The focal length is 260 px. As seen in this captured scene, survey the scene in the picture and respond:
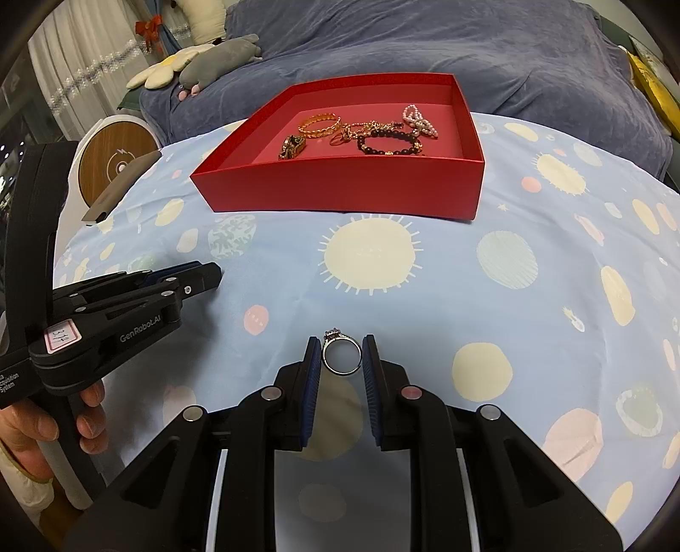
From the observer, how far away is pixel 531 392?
0.332 ft

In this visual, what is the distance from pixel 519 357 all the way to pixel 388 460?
8.8cm

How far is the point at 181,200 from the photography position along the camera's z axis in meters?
0.27

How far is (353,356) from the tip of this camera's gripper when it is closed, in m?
0.01

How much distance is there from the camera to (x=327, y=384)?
0.13 metres

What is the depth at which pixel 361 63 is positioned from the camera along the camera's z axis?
577 millimetres

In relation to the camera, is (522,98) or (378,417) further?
(522,98)

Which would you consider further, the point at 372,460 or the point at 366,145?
the point at 366,145

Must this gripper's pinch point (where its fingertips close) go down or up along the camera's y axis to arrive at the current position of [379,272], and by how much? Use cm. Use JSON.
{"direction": "up", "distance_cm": 3.8}

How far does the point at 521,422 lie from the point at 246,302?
0.18 meters

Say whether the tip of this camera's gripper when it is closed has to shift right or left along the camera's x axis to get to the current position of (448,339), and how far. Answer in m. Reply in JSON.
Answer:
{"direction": "right", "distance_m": 0.057}

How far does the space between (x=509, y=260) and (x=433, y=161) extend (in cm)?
8.2

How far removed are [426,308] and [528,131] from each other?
0.29m

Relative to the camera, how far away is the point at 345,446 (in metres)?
0.11

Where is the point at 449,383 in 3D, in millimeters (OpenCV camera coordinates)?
(55, 55, 117)

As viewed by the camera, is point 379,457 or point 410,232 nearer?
point 379,457

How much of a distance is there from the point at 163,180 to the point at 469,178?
1.387ft

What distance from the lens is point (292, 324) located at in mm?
153

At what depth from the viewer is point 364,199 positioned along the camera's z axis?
180mm

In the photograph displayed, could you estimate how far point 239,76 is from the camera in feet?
2.46

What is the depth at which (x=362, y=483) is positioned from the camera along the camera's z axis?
9.7cm

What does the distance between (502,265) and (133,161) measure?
73.0 centimetres

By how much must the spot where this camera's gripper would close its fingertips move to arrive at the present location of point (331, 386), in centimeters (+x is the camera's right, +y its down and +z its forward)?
(-0.6, 2.2, -0.1)

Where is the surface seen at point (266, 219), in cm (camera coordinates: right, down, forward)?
(-6.3, -4.7, 21.2)

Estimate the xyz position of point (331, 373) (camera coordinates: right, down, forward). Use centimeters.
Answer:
(-0.5, 5.2, 13.3)

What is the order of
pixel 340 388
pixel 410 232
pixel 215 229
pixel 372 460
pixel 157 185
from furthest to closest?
pixel 157 185, pixel 215 229, pixel 410 232, pixel 340 388, pixel 372 460

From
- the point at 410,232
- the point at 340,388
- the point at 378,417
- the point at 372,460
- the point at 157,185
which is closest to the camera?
the point at 378,417
